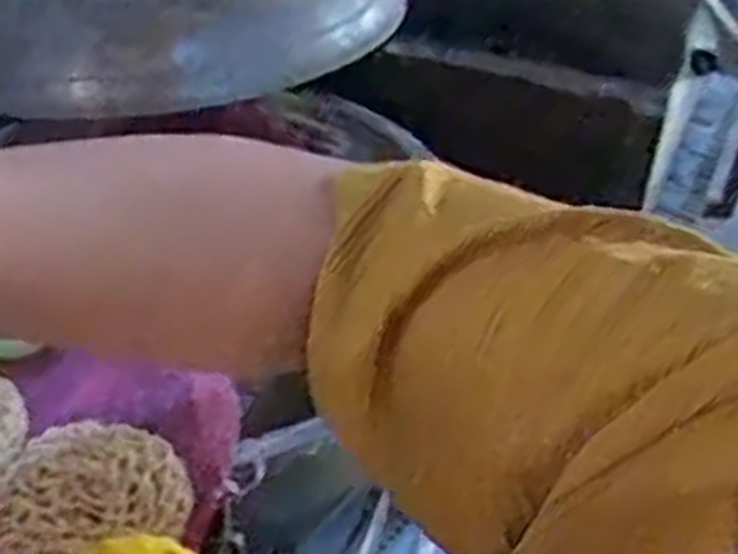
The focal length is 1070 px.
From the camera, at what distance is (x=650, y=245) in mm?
319

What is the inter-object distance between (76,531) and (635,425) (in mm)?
243

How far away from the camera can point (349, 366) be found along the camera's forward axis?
1.127 ft

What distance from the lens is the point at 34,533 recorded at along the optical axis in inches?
16.55

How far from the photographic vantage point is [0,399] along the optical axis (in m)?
0.47

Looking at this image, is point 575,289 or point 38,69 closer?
point 575,289

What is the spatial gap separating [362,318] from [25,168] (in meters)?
0.12

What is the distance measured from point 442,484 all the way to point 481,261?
0.254 ft

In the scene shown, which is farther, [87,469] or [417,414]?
[87,469]

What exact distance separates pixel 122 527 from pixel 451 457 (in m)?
0.16

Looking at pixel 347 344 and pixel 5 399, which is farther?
pixel 5 399

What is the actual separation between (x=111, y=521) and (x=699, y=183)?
143.4cm

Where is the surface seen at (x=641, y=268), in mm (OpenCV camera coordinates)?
(75, -2, 298)

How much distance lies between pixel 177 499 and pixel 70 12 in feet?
1.81

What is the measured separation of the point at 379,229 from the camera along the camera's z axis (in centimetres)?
34.3

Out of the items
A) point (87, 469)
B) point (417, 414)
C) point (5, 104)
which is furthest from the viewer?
point (5, 104)

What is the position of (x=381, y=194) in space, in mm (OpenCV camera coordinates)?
(4, -27, 349)

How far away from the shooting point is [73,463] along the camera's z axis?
0.44 metres

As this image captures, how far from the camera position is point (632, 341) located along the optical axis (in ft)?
0.94

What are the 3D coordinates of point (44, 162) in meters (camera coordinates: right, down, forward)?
(-0.103, -0.036, 0.336)

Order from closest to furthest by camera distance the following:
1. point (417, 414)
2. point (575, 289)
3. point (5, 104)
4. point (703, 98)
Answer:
point (575, 289)
point (417, 414)
point (5, 104)
point (703, 98)

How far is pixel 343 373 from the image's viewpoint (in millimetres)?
346

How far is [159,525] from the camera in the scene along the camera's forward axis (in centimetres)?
42.3
